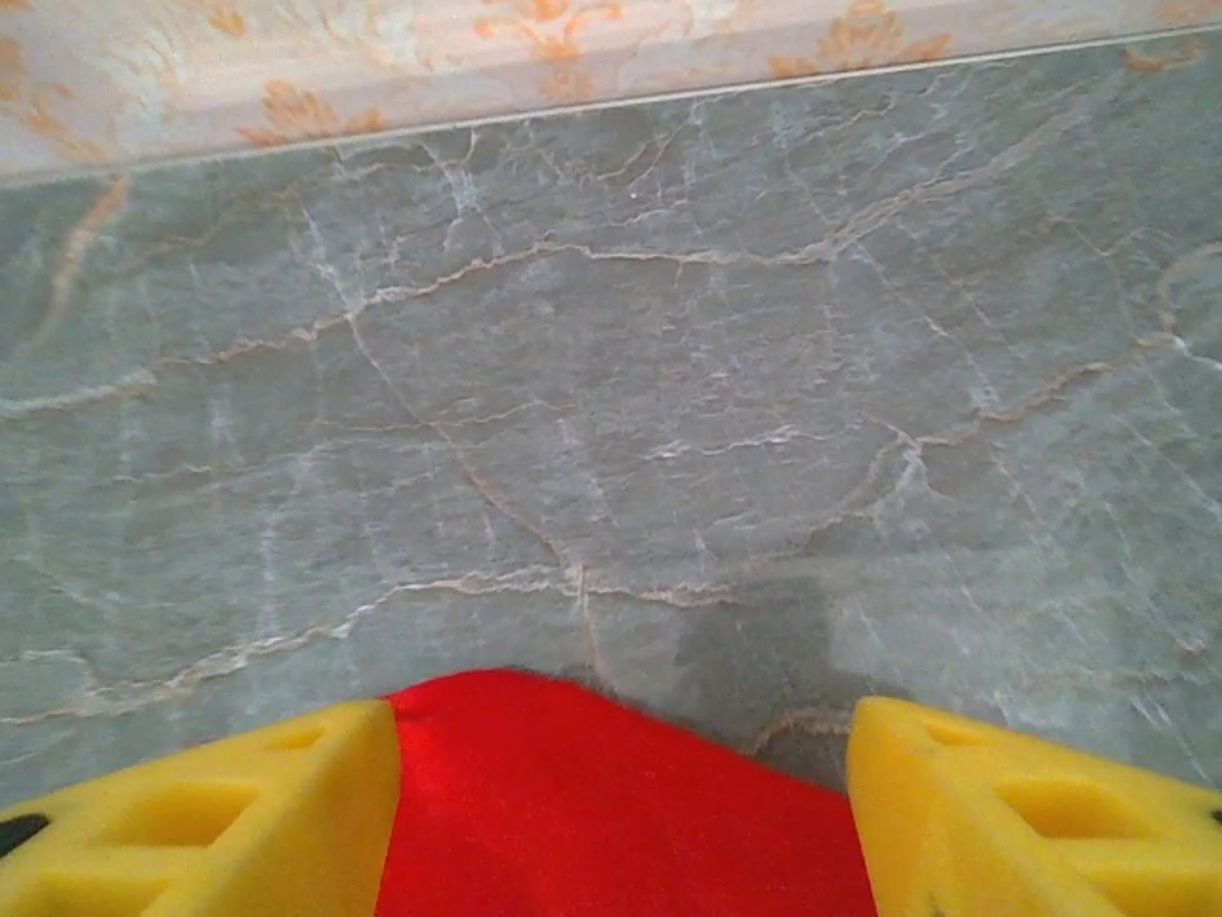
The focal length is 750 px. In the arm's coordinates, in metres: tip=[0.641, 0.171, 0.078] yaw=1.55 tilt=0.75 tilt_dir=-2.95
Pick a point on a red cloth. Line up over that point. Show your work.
Red cloth: pixel (554, 803)
Going straight down, the gripper lands at: (670, 709)
Offset right in the picture ≈ -0.020 m
Offset up in the picture ≈ -0.015 m
Picture right, in the arm's axes = (cos(yaw), sin(yaw)) = (cos(1.55), sin(1.55)) = (0.021, 1.000)
Picture up, in the arm's axes = (-sin(yaw), cos(yaw)) = (-1.000, 0.021)
Move = offset right × picture right + offset up × picture up = -0.020 × (0.021, 1.000) + (-0.015) × (-1.000, 0.021) = (0.015, -0.020) m
Target = tip + move = (0.641, 0.171) + (0.015, -0.020) = (0.656, 0.151) m
Length of the move = √(0.015² + (-0.020)²) = 0.025 m
Lined up to begin with (within 0.02 m)? 0.025 ≥ 0.02, so no
